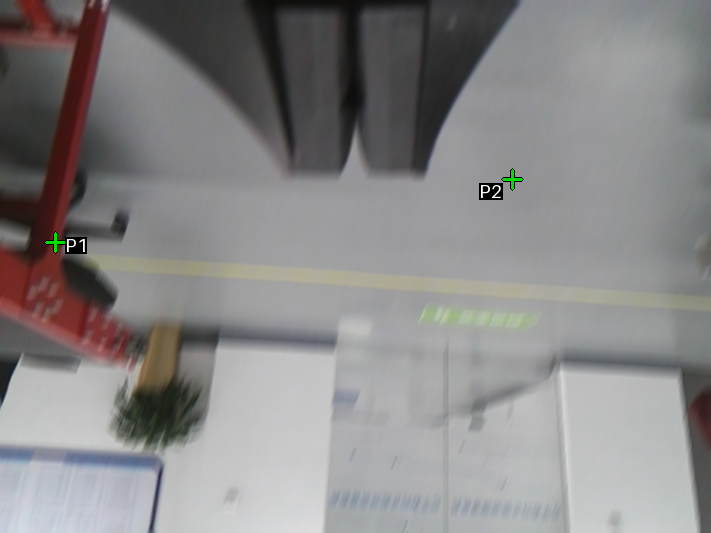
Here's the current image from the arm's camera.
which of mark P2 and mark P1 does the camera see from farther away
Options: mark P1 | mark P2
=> mark P2
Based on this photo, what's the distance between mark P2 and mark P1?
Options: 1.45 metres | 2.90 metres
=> 1.45 metres
